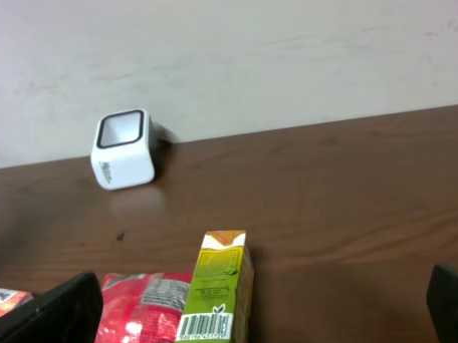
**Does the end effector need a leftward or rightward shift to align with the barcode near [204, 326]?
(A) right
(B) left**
B

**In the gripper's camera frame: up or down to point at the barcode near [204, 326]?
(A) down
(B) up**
A

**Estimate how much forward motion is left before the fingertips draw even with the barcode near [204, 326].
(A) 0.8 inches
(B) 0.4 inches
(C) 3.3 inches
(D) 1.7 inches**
C

